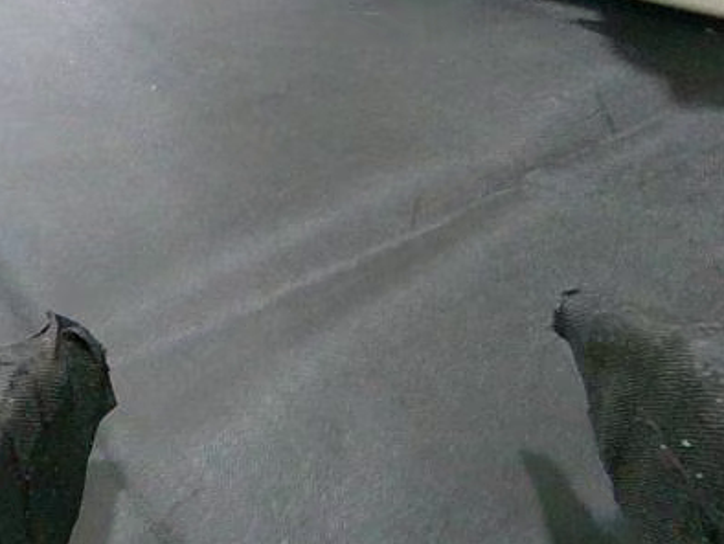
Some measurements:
I'm trying to tell which is farther from the camera, point [230, 21] or point [2, 160]. Tell me briefly.
Answer:
Of point [230, 21] and point [2, 160], the camera is farther from point [230, 21].
camera to point [269, 541] distance pls
Tell me briefly.
Answer:
In camera coordinates, point [269, 541] has a depth of 5.1 inches.
i need the depth for point [427, 230]
Tell me briefly.
Answer:
From the lens, point [427, 230] is about 7.3 inches away.
Using depth, how far is point [2, 160] from point [427, 230]? Tell me briefly.
Answer:
The distance separating point [2, 160] and point [427, 230] is roughly 4.5 inches.
What's the camera's distance to point [272, 217]? Tell me briefly.
Answer:
Point [272, 217] lies at roughly 7.2 inches from the camera.
From the camera, how far is point [701, 412]? Tell me briefly.
Answer:
The camera is separated from point [701, 412] by 3.0 inches.
